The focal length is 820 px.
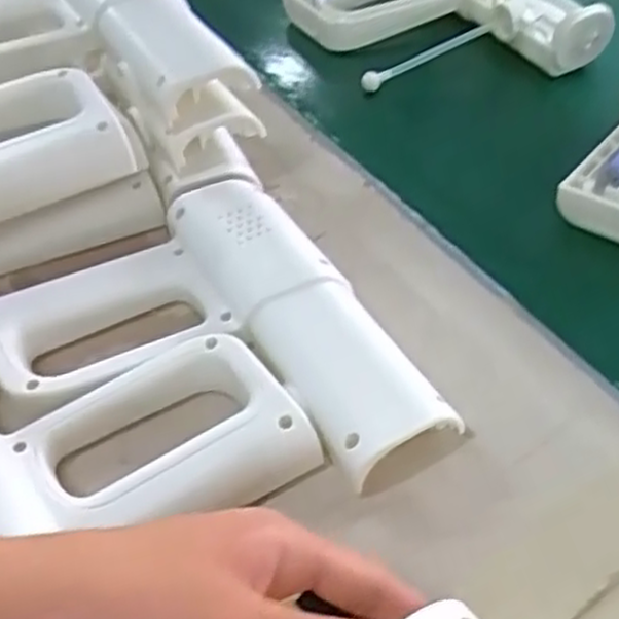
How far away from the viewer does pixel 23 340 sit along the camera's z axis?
43.5 cm

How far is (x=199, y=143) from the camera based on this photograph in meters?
0.491

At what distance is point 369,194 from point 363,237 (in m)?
0.031

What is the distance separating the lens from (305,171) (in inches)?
20.47

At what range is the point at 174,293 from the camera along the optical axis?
45.6 centimetres

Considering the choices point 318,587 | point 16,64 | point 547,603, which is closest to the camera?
point 318,587

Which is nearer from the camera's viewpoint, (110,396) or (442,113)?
(110,396)

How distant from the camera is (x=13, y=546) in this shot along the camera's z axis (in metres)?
0.262

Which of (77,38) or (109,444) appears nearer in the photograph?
(109,444)

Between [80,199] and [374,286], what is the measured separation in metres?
0.181

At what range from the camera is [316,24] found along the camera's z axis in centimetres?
65.5

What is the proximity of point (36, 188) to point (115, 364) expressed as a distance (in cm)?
11.1

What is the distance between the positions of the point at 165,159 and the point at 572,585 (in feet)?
1.083

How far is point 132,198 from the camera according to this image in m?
0.494

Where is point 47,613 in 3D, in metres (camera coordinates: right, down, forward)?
(-0.075, 0.088, 0.242)

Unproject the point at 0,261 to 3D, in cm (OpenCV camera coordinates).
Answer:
(-18.0, -2.8, 48.3)

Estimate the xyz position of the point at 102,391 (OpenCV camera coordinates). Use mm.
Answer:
(-101, 40, 405)

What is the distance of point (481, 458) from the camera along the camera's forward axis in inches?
15.05

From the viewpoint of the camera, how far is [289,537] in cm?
28.5

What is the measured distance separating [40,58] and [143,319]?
18.9 cm

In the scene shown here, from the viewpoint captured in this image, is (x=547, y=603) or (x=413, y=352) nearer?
(x=547, y=603)

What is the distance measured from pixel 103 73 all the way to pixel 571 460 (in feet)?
1.241

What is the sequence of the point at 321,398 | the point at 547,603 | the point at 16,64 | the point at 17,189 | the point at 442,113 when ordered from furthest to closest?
the point at 442,113
the point at 16,64
the point at 17,189
the point at 321,398
the point at 547,603
